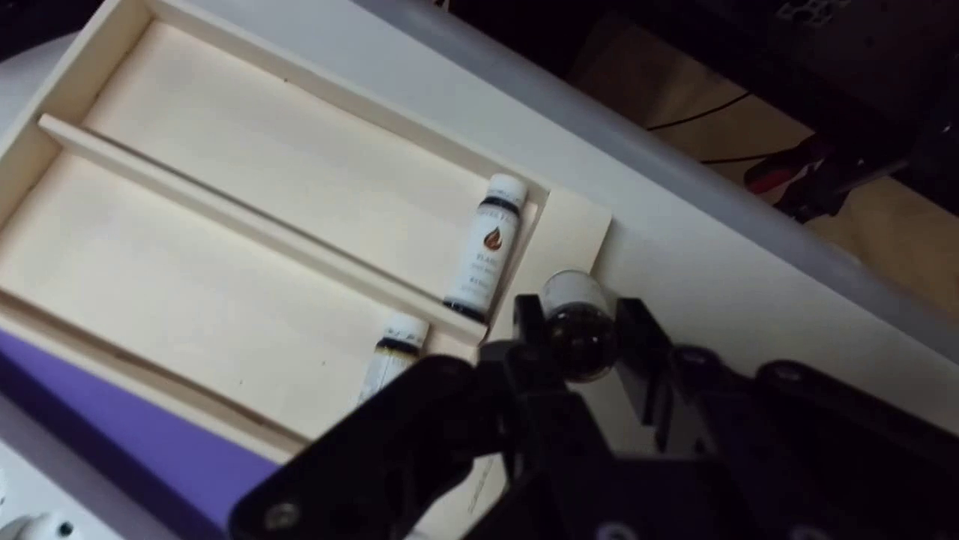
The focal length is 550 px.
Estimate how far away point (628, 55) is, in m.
1.26
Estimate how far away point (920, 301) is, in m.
0.35
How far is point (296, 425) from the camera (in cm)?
27.9
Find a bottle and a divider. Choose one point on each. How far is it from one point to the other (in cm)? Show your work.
Bottle: at (494, 227), depth ≈ 29.1 cm
Divider: at (211, 203), depth ≈ 27.9 cm
Difference across the image ≈ 14.4 cm
Depth difference = 29.1 − 27.9 = 1.2 cm
Straight-line distance = √(difference across the image² + depth difference²) = √(14.4² + 1.2²) = 14.4 cm
